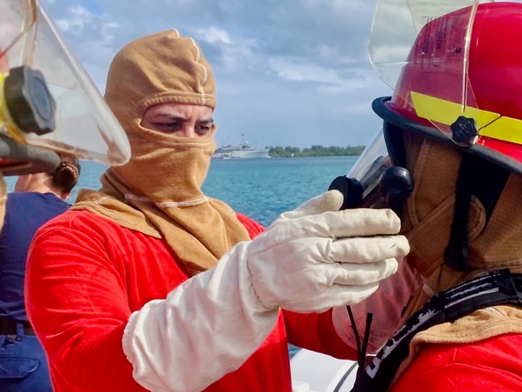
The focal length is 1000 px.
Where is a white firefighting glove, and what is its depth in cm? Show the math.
Location: (258, 291)
Endpoints: (134, 366), (395, 214)
Apparent size = √((395 - 134)² + (366 - 214)²) = 302 px
Physical size ≈ 36.0 cm
Distance from the camera = focal length · physical size / apparent size = 1000 · 36.0 / 302 = 119.2 cm
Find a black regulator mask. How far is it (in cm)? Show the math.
Location: (378, 175)
Endpoints: (352, 209), (401, 131)
Apparent size = √((401 - 352)² + (209 - 131)²) = 92 px
Physical size ≈ 11.7 cm
Distance from the camera = focal length · physical size / apparent size = 1000 · 11.7 / 92 = 127.2 cm
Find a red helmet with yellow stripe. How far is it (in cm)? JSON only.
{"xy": [503, 87], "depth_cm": 114.7}
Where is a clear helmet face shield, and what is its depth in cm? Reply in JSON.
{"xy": [35, 71], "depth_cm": 80.8}
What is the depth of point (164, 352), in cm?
120.1
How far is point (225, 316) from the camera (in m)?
1.19
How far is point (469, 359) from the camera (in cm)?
104.0
